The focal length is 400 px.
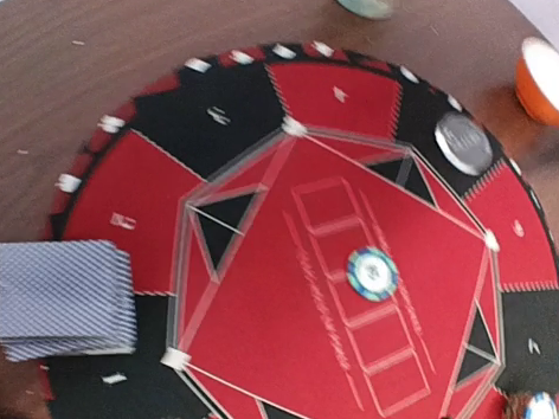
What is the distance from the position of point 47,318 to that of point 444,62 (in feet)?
1.502

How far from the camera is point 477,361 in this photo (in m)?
0.288

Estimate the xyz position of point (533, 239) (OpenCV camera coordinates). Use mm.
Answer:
(258, 27, 348)

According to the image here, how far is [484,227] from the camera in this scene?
0.338 metres

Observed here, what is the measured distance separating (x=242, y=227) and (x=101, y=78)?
7.39 inches

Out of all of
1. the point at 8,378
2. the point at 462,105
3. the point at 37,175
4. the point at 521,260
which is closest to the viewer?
the point at 8,378

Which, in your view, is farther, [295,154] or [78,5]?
[78,5]

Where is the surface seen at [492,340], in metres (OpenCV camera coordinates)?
(0.184, 0.111, 0.298)

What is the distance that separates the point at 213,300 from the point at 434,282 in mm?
177

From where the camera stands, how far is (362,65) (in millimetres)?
379

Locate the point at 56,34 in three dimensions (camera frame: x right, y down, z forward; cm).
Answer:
(-22.1, -17.5, 32.9)

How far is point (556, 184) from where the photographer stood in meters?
0.389

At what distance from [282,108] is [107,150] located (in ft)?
0.494

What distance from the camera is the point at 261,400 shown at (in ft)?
0.815

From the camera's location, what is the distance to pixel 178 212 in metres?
0.287

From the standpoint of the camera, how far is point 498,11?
1.649 feet

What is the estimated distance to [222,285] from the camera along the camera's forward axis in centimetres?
27.3

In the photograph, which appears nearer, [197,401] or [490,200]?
[197,401]

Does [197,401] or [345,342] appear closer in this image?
[197,401]

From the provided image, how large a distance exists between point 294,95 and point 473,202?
0.636 ft

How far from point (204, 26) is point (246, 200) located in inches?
7.54

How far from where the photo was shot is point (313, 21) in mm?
394

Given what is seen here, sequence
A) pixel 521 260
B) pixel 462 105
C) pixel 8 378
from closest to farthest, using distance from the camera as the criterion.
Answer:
pixel 8 378
pixel 521 260
pixel 462 105
